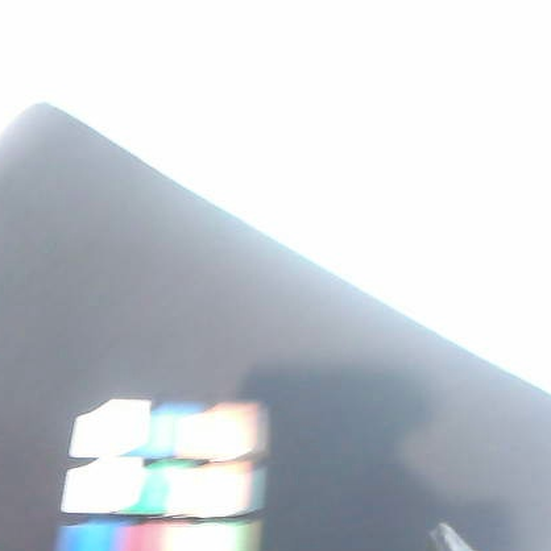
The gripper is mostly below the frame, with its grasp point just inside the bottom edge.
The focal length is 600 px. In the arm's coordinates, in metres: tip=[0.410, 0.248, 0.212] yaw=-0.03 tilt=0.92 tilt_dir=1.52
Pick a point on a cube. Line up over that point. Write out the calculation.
Cube: at (166, 488)
Where the gripper would land: (236, 547)
Error right in the image ≈ -0.025 m
Error up in the image ≈ 0.019 m
Image right, in the arm's axes = (cos(yaw), sin(yaw)) = (cos(-0.03), sin(-0.03)) = (1.000, -0.030)
Image up, in the arm's axes = (-sin(yaw), cos(yaw)) = (0.030, 1.000)
Move = error right × image right + error up × image up = -0.025 × (1.000, -0.030) + 0.019 × (0.030, 1.000) = (-0.024, 0.020) m
Target = tip + move = (0.410, 0.248) + (-0.024, 0.020) = (0.386, 0.268) m
Length of the move = √((-0.024)² + 0.020²) = 0.031 m
Lined up to begin with (within 0.02 m)? 0.031 ≥ 0.02, so no
